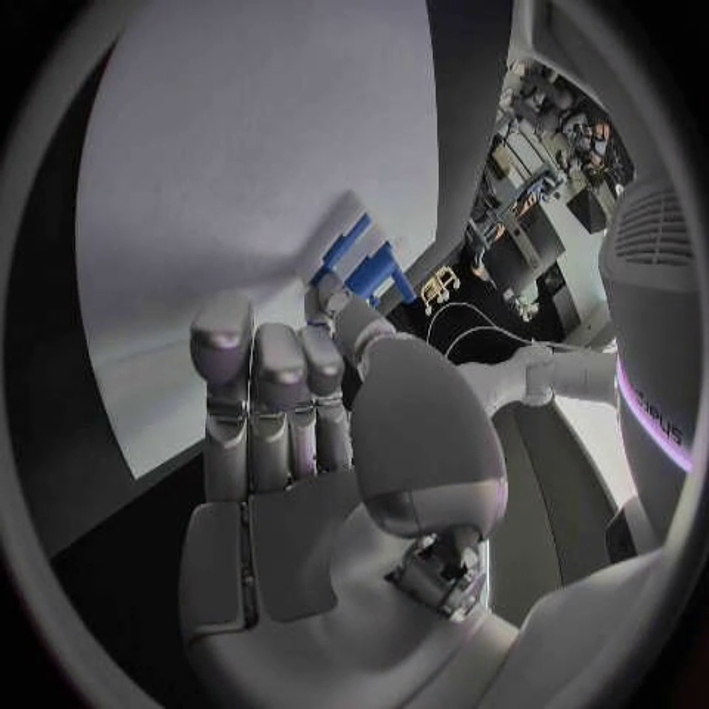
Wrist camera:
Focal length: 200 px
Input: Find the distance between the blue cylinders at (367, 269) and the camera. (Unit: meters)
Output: About 0.134 metres
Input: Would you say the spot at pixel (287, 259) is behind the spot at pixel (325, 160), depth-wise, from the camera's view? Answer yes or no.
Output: Yes
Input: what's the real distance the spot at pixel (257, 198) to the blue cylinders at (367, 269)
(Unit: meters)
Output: About 0.085 metres
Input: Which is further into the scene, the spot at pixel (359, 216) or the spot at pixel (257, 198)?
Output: The spot at pixel (359, 216)
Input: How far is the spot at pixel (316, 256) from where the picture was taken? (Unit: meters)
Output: About 0.121 metres
